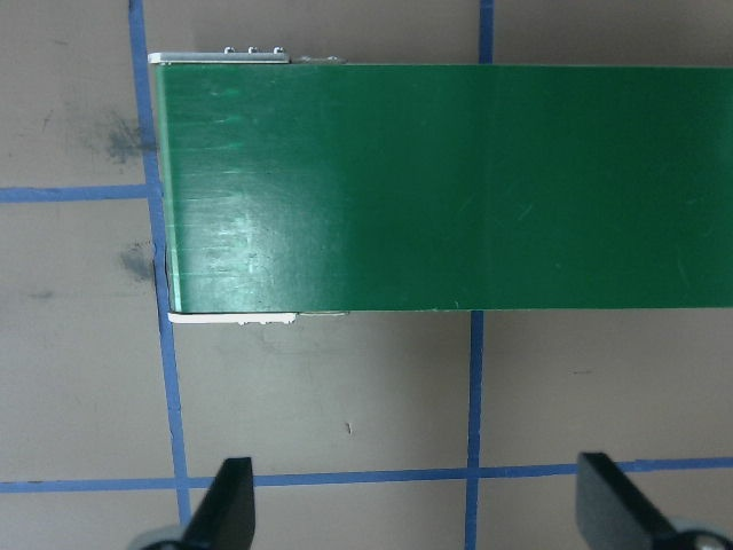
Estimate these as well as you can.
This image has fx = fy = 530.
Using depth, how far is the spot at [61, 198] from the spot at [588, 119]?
14.5 in

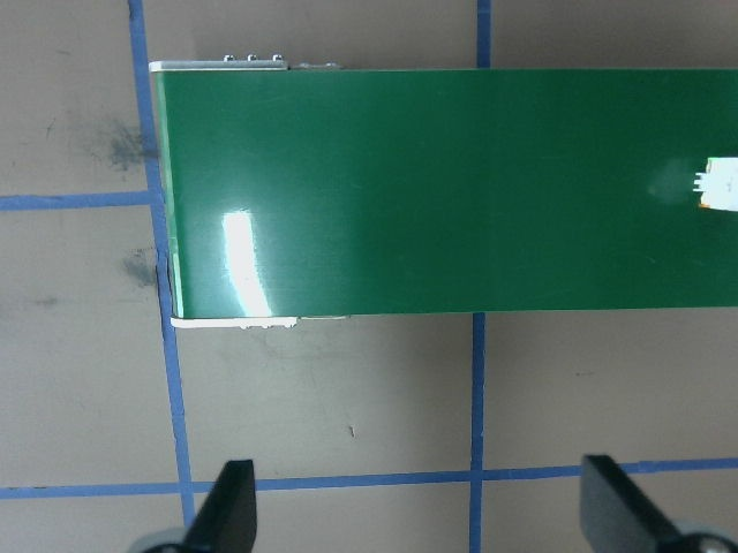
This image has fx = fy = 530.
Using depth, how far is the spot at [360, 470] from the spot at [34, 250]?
12.1 in

